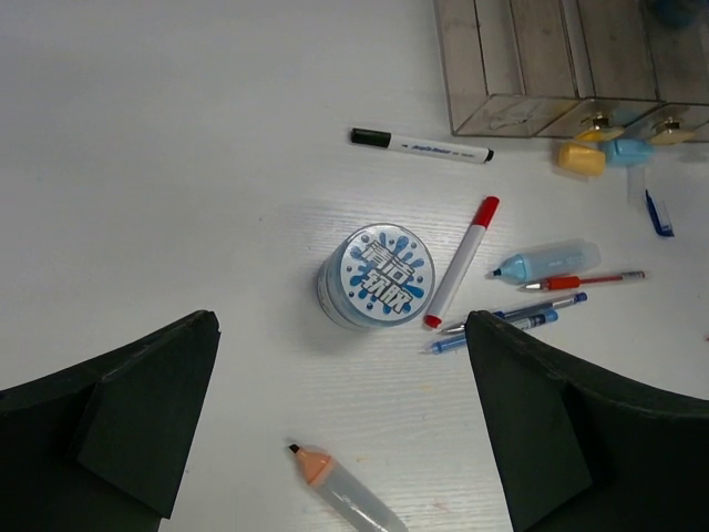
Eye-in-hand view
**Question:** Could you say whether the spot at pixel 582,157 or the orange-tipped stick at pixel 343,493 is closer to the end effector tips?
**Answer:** Closest is the orange-tipped stick.

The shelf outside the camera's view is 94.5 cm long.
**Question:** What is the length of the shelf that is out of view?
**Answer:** The shelf is 94.5 cm long.

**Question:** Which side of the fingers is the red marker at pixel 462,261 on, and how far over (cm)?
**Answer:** Just about 9.0 centimeters right.

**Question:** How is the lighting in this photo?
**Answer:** The lighting is rather dim and grayish, with darker areas toward the edges.

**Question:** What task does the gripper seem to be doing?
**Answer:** It seems to be about to pick up or sort items on a white tabletop.

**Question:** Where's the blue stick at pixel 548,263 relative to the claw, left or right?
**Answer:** Right, that's it.

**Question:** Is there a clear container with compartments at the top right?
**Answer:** Yes, there is.

